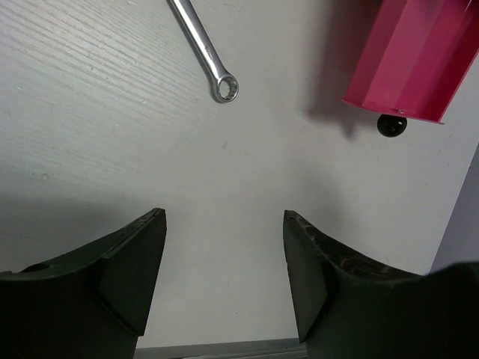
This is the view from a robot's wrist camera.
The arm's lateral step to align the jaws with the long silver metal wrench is 3.2 centimeters to the left.
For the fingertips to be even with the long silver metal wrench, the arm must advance 15.6 centimeters.
